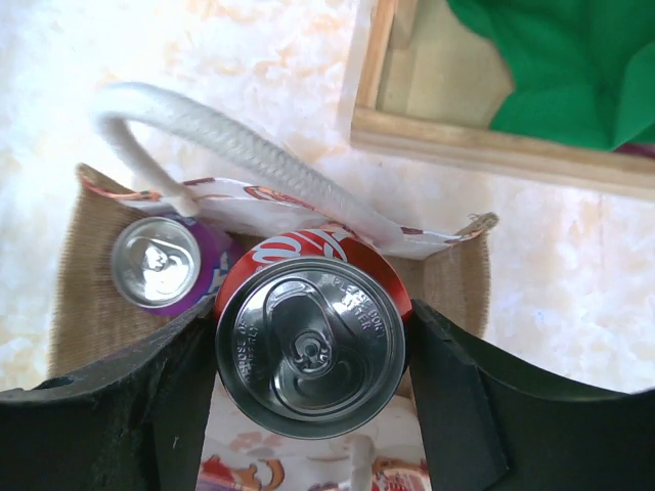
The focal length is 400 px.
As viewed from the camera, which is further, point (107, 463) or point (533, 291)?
point (533, 291)

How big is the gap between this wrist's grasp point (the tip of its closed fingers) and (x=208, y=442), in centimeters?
12.4

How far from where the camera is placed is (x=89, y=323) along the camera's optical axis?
0.222 meters

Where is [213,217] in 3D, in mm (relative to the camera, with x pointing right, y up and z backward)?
(-78, 22, -274)

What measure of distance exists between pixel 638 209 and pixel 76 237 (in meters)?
0.420

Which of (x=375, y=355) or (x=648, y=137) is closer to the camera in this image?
(x=375, y=355)

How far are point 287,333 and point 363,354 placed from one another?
0.023 m

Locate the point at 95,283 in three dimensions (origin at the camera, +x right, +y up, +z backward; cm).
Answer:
(-13.1, -2.0, -22.4)

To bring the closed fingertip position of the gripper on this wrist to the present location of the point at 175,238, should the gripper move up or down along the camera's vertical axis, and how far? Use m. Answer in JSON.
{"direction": "up", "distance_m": 0.026}

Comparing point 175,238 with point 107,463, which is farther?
point 175,238

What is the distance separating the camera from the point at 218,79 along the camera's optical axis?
0.365 meters

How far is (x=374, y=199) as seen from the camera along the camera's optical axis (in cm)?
35.0

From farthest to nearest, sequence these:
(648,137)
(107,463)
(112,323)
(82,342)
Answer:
1. (648,137)
2. (112,323)
3. (82,342)
4. (107,463)

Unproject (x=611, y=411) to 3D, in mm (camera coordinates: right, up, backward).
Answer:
(31, -18, -43)

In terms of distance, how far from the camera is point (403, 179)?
351mm

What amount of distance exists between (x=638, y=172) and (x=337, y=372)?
30.0cm

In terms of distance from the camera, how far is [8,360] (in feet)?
1.145

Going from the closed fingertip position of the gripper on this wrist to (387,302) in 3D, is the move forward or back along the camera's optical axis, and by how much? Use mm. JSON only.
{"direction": "back", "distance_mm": 33}

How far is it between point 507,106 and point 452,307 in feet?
0.636

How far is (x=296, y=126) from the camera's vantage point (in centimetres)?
35.9

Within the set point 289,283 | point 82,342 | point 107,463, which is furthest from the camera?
point 82,342

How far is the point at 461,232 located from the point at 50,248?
352 mm

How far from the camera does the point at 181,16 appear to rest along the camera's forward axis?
372 millimetres

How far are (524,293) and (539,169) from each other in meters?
0.103

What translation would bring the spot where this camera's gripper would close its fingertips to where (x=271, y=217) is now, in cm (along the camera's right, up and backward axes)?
(-3.2, 4.1, -11.1)

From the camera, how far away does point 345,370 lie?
0.376 feet

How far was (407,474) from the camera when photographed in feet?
0.601
